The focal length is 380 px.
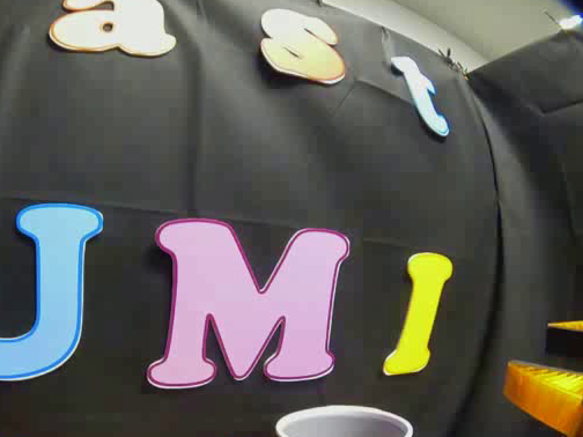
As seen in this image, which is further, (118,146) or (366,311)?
(366,311)

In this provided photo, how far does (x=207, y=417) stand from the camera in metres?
0.496

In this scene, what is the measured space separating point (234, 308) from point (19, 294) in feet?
1.024

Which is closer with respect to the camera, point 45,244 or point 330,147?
point 45,244

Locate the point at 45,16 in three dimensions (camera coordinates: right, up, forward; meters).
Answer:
(-0.360, 0.440, 0.468)

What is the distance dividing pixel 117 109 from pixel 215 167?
17.7 centimetres

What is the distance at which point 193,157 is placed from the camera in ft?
1.746

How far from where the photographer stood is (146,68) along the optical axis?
0.529 metres

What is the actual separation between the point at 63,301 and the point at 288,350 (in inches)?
14.36

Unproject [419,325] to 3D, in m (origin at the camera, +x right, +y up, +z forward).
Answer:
(0.301, -0.236, 0.761)

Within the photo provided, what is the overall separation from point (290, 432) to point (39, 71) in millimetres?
759

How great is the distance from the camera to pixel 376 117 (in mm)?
768

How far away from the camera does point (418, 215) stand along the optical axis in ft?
2.545

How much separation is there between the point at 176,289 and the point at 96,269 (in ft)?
0.385

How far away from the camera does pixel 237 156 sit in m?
0.570

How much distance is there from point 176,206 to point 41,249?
0.662ft

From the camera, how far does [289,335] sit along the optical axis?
1.887 ft

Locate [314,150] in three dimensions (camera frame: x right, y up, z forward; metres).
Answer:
(0.047, 0.133, 0.651)

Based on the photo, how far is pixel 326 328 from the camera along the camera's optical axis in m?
0.614

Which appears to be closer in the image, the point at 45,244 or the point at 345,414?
the point at 45,244

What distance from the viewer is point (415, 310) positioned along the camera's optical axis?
0.757 m
